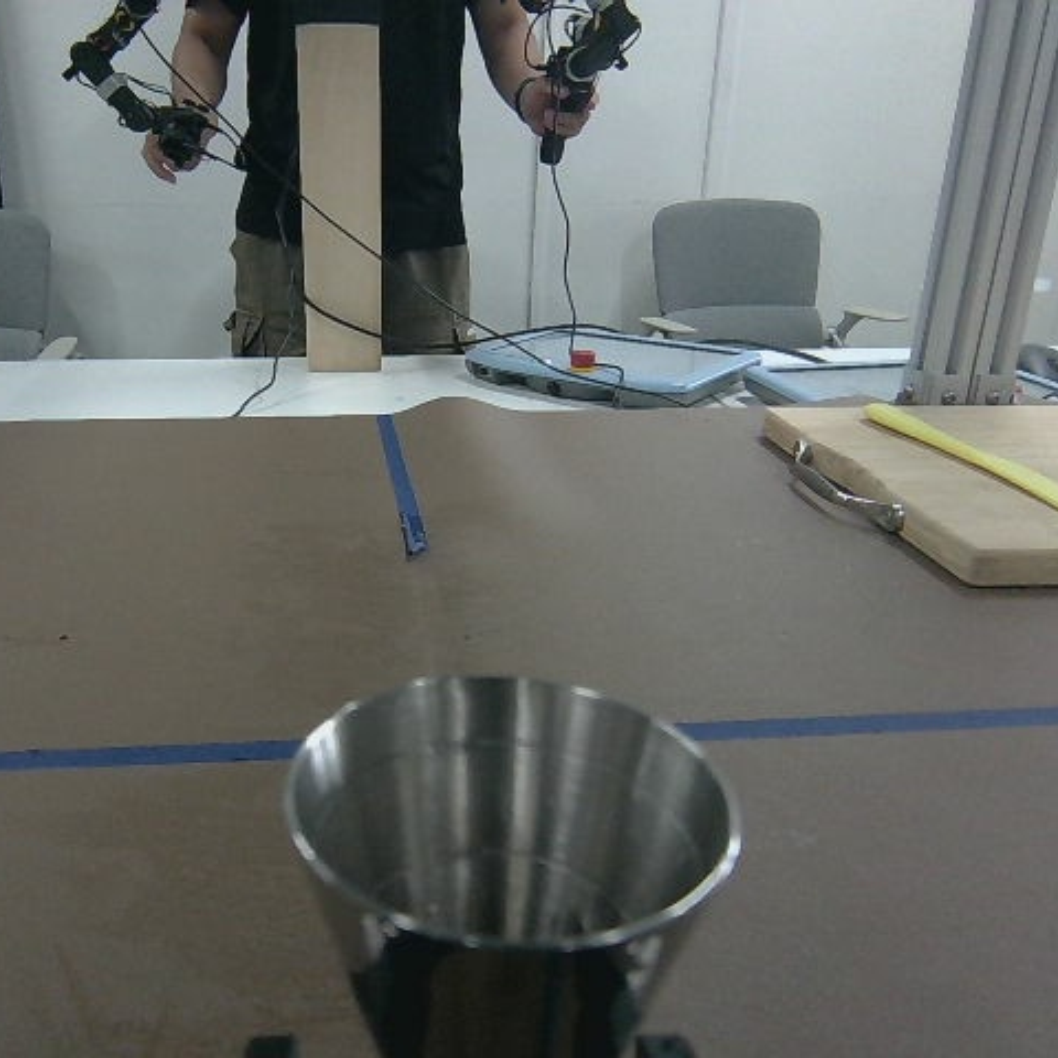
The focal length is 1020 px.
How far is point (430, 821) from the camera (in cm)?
13.7
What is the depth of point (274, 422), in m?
0.682
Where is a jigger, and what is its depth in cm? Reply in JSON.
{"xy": [508, 849], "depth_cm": 13.8}
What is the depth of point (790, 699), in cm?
35.4
